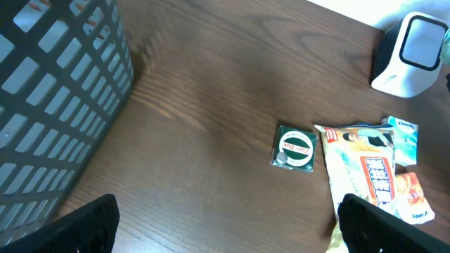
> Before grasping the green packet, should you move the gripper right? (Y/N)
Y
> How far is the green packet in front of your fingers, counting only the direction they point?
23.6 cm
